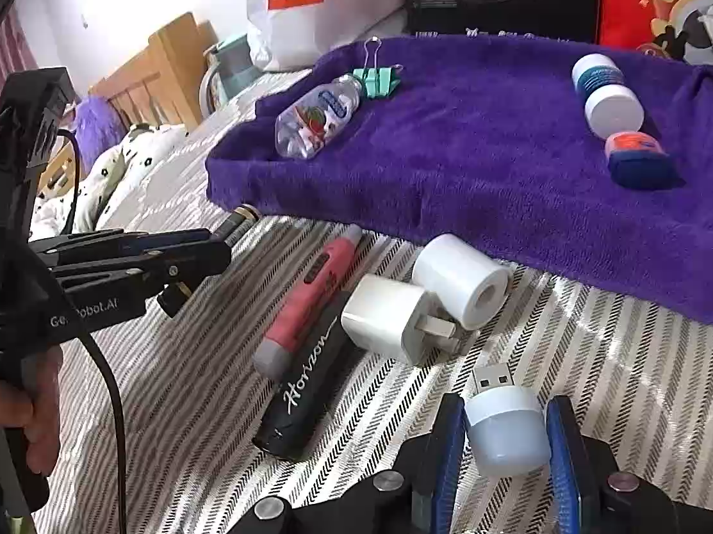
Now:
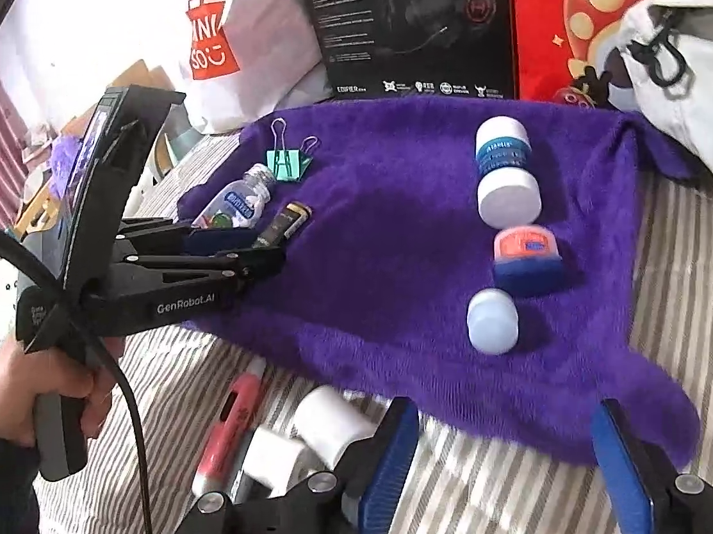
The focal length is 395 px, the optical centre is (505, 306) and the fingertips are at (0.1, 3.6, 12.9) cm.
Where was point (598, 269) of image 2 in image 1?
[695, 176]
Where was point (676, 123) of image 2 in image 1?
out of view
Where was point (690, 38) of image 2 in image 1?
out of view
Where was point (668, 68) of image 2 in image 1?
out of view
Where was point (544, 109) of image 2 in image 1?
[630, 57]
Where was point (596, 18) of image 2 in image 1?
out of view
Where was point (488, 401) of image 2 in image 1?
[637, 239]
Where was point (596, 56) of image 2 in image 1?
[676, 17]
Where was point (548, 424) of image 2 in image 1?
[691, 269]
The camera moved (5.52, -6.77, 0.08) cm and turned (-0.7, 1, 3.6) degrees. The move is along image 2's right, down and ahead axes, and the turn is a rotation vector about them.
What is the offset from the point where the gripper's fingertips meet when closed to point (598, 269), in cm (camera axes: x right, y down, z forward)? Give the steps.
In image 1: (695, 176)
Lens distortion: too large to triangulate
Estimated depth ≈ 21.0 cm
Right of the camera = (x - centre x) * depth / focal length = (598 - 505) * 21.0 / 395 = 4.9 cm
Down from the camera = (y - centre y) * depth / focal length = (269 - 306) * 21.0 / 395 = -2.0 cm
Offset = (right, down, depth) - fingertips = (4.9, -2.0, 21.0) - (0.1, 3.6, 12.9) = (4.8, -5.6, 8.1) cm
Between the fingers? no
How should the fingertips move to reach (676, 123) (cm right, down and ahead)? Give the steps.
In image 1: out of view, so can't triangulate
Estimated depth ≈ 16.8 cm
Right of the camera ≈ 8.5 cm
Down from the camera ≈ -9.1 cm
Offset = (right, down, depth) - fingertips = (8.5, -9.1, 16.8) - (0.1, 3.6, 12.9) = (8.4, -12.7, 3.9) cm
Between the fingers? no
